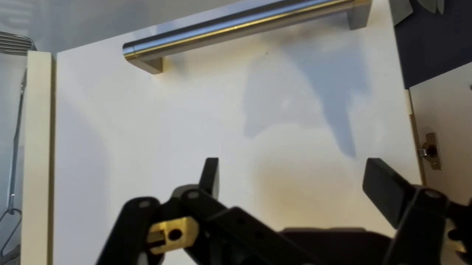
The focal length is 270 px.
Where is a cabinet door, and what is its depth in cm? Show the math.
Pixel: (200, 117)
Endpoints: (56, 149), (408, 115)
Span in the image = sqrt((408 - 56)**2 + (149 - 115)**2) = 354 px
Physical span ~ 29.6 cm
Distance from the camera = focal length * physical span / span in the image = 270 * 29.6 / 354 = 22.6 cm
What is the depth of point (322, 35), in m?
0.202
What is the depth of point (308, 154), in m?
0.194
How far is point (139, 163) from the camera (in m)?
0.233
